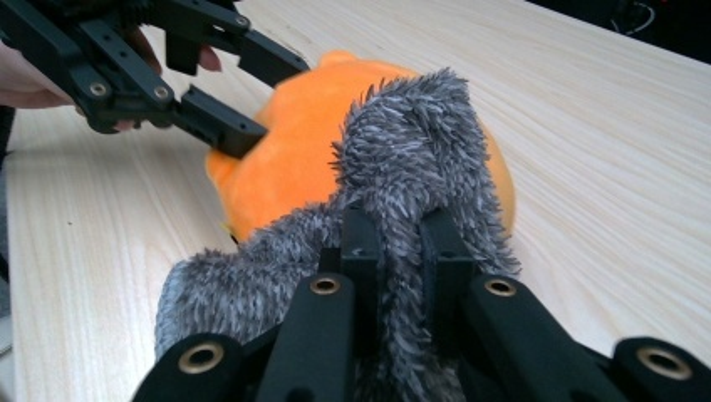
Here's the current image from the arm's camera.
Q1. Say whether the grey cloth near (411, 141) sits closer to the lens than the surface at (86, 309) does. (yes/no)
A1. yes

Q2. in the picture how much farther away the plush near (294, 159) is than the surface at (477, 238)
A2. The plush near (294, 159) is farther by 3.8 centimetres.

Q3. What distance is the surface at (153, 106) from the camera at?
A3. The camera is 15.2 centimetres from the surface at (153, 106).

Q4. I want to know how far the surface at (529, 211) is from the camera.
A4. About 23.4 centimetres.

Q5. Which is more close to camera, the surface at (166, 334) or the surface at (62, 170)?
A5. The surface at (166, 334), it seems.

